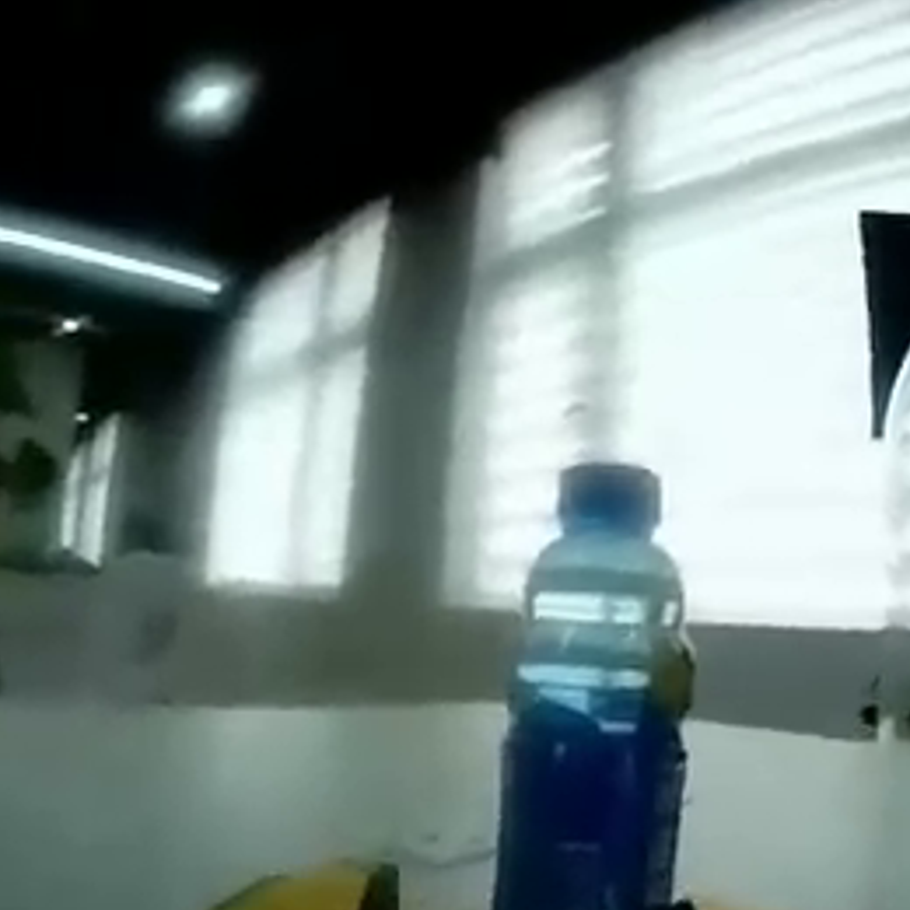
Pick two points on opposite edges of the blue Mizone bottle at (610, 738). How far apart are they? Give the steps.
Actual size ≈ 6.4 cm
Opposite edges: (510, 729), (685, 745)
Size in the image = sqrt((685 - 510)^2 + (745 - 729)^2) = 176 px
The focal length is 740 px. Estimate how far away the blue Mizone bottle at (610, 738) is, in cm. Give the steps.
Depth = focal length * actual size / size in the image = 740 * 6.4 / 176 = 26.9 cm
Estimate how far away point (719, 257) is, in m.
1.83
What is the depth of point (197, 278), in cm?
387.6
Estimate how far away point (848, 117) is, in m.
1.57
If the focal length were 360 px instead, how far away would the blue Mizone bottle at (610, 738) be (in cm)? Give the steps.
Depth = focal length * actual size / size in the image = 360 * 6.4 / 176 = 13.1 cm
